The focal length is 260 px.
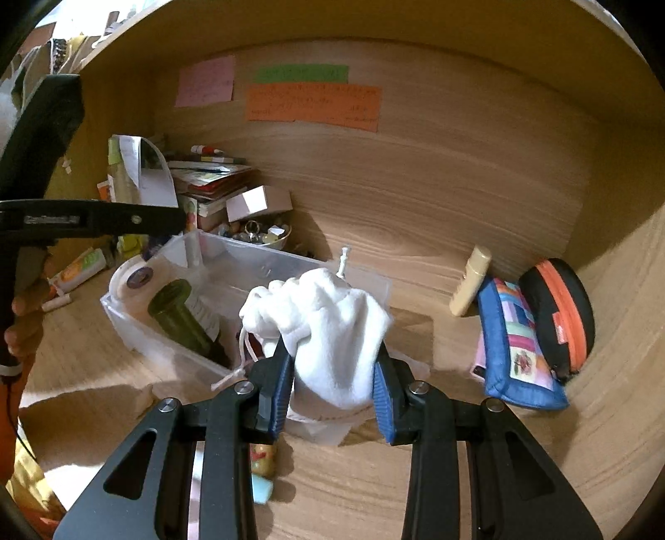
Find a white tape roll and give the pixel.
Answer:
(133, 278)

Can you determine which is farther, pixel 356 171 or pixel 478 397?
pixel 356 171

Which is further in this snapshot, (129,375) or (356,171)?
(356,171)

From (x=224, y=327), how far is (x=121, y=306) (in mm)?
127

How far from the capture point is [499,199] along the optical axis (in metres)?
0.273

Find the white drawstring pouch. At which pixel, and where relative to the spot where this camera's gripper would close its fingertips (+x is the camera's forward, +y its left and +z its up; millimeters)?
[328, 324], offset (-40, 1, 20)

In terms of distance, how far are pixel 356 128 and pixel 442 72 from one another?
142 millimetres

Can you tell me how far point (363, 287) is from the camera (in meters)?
0.269

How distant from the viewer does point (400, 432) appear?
0.198 feet

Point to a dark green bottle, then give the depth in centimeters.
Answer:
(183,320), 16.2 centimeters

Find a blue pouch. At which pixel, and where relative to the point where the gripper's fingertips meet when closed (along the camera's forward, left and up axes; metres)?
[515,344], offset (0.076, -0.191, -0.034)

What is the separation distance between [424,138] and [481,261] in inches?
6.69

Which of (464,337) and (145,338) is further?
(464,337)

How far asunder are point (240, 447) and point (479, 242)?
0.363 metres

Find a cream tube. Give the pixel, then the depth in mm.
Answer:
(470, 286), 299 mm

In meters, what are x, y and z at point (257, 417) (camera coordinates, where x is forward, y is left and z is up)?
(0.067, 0.021, -0.042)

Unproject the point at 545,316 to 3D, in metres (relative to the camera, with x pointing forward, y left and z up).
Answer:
(0.200, -0.232, -0.042)

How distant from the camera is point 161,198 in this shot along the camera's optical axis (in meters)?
0.308

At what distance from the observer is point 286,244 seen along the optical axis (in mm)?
401

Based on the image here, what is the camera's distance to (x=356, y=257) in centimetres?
39.8

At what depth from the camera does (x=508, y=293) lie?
10.52 inches

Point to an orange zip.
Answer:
(561, 304)

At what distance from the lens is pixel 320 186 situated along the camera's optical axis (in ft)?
1.183
